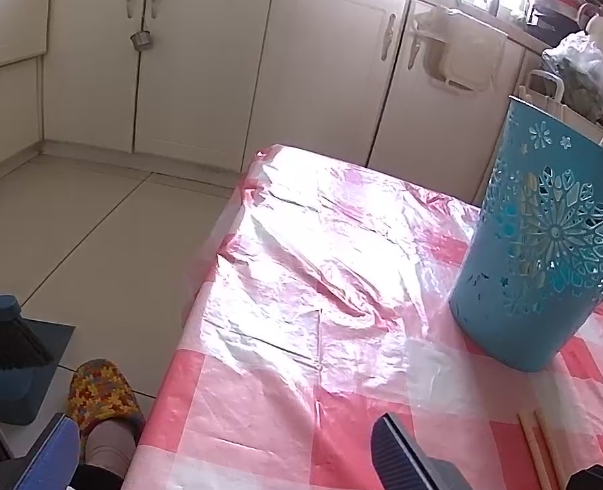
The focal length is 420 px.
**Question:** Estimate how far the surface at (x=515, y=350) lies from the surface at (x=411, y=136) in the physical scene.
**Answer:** roughly 40.7 inches

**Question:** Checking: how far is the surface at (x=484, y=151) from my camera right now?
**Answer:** roughly 46.4 inches

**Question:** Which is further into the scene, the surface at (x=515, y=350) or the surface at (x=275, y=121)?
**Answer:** the surface at (x=275, y=121)

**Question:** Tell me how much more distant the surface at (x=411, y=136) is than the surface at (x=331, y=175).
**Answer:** roughly 29.4 inches

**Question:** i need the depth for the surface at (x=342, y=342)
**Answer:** roughly 9.1 inches

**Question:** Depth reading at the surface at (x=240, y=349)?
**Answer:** roughly 8.0 inches

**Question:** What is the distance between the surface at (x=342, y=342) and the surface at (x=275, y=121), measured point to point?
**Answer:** roughly 42.5 inches

